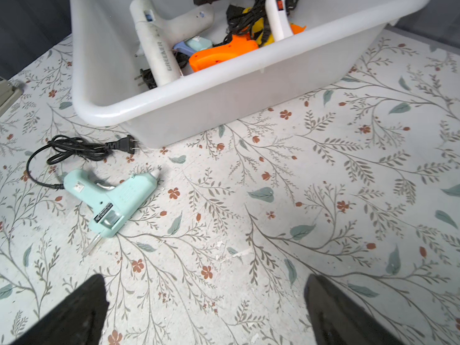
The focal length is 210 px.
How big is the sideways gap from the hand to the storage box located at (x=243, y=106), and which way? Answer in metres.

0.044 right

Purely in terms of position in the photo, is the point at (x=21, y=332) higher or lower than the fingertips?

Lower.

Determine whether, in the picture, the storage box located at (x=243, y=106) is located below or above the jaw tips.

Above.

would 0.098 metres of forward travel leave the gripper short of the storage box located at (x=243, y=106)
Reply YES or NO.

YES.

